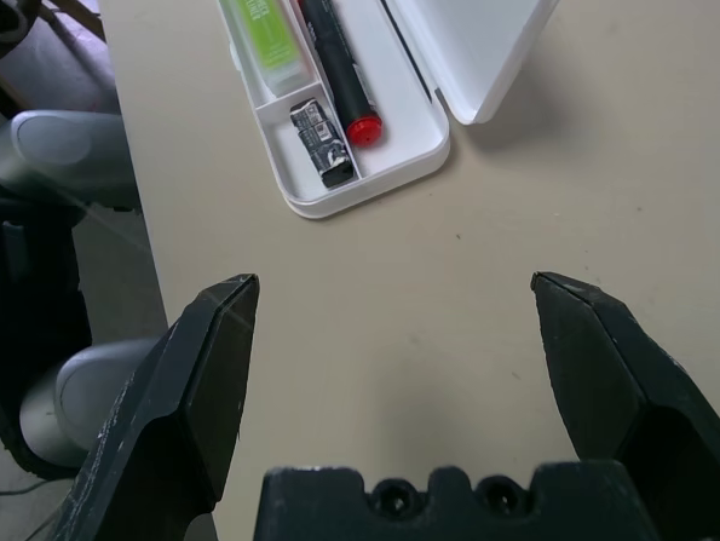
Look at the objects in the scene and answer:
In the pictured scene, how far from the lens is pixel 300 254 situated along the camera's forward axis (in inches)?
9.15

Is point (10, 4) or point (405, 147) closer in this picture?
point (405, 147)

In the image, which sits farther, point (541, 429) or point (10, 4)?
point (10, 4)

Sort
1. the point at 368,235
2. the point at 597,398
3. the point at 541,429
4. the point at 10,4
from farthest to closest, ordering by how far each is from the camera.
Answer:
the point at 10,4 → the point at 368,235 → the point at 541,429 → the point at 597,398

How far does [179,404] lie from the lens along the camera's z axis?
7.7cm

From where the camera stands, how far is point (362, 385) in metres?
0.210

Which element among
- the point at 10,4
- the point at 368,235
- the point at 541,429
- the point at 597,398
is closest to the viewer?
the point at 597,398

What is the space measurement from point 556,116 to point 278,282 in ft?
0.511

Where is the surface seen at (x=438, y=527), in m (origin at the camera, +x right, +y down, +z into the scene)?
(0.009, 0.031, 0.058)

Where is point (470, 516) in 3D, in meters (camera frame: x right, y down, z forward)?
(0.013, 0.030, 0.058)

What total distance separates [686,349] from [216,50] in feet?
0.928

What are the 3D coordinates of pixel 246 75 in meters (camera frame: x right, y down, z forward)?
(-0.062, -0.106, 0.255)

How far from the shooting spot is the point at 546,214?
216 mm

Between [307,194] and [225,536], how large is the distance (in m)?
0.158

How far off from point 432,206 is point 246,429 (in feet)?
0.438

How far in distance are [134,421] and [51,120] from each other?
47.4cm

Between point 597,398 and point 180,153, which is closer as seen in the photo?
point 597,398

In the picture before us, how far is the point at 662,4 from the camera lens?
0.764 ft

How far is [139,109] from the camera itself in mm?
275

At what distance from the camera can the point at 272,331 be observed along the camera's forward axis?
0.224 m

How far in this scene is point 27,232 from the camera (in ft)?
1.277

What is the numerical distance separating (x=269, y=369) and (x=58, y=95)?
1.513 m

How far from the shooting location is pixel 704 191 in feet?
0.675
